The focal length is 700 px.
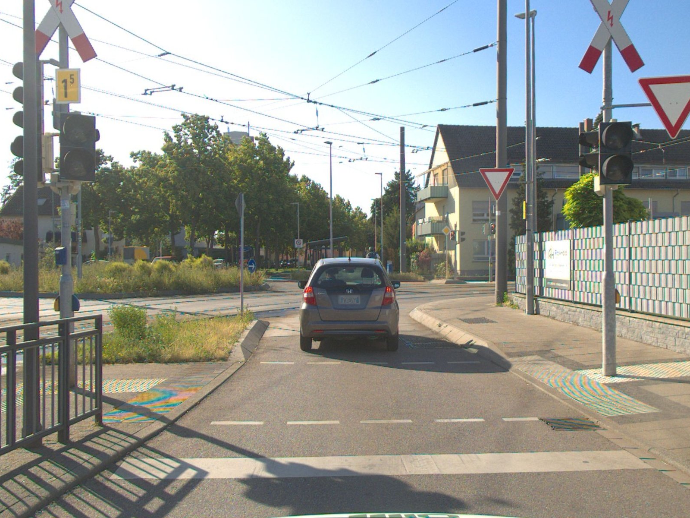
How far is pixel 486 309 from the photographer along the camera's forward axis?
58.0 ft

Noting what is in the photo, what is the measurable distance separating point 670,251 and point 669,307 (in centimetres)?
80

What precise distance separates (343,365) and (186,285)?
18.9 meters

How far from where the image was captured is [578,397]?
7.62 metres

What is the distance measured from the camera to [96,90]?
27.5ft

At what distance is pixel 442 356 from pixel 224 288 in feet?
64.6

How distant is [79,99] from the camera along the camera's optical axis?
8.37m

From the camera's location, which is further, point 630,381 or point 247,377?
point 247,377

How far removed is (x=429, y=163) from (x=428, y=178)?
57.3 inches

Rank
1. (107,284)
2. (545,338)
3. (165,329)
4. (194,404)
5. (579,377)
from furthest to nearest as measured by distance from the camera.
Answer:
(107,284), (165,329), (545,338), (579,377), (194,404)

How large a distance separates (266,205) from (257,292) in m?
37.7

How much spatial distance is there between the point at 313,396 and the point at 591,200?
1221 cm

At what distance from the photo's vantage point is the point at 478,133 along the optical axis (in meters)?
56.9

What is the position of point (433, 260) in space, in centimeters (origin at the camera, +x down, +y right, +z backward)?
(9, 700, -5466)

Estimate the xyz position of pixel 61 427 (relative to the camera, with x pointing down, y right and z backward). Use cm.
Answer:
(132, -234, -583)

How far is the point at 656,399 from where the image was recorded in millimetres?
7364

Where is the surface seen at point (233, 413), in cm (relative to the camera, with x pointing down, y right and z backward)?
(148, -112, -703)

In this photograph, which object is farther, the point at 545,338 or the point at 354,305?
the point at 545,338

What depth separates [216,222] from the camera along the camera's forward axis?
60918 millimetres

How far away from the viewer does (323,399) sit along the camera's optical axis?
7.82m

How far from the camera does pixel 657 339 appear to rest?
35.3 feet

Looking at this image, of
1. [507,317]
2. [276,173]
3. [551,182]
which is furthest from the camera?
[276,173]

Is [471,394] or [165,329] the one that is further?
[165,329]
